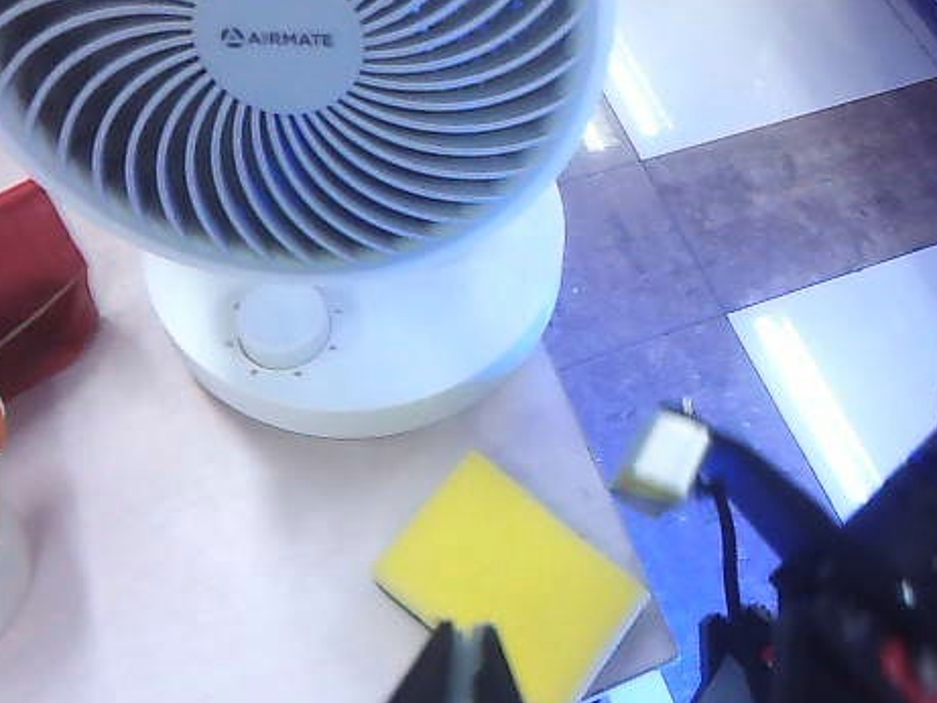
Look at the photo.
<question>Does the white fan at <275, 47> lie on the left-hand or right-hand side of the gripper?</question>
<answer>left</answer>
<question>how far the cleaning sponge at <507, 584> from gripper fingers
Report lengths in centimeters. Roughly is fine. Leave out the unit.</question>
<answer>31</answer>
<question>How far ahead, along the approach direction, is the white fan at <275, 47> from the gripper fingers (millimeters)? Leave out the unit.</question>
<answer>193</answer>
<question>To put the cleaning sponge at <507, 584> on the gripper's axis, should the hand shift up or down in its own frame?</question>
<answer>down</answer>
